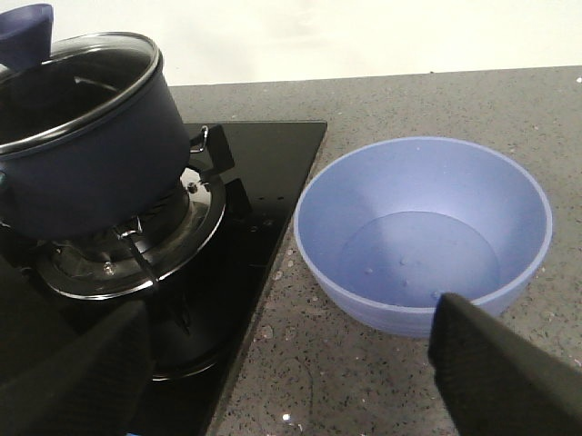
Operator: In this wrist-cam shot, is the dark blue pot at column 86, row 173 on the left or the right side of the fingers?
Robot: left
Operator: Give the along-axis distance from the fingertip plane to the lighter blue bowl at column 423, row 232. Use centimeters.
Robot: 20.4 centimeters
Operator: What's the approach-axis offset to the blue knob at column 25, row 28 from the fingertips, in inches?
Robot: 8.4 inches
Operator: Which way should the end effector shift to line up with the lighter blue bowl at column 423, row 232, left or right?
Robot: right
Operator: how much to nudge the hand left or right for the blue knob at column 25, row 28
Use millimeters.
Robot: left: 170 millimeters
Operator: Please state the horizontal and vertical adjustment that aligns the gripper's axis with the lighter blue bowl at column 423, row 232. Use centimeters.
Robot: right: 9.8 centimeters, then down: 6.3 centimeters
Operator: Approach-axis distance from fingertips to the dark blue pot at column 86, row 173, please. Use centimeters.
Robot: 18.7 centimeters
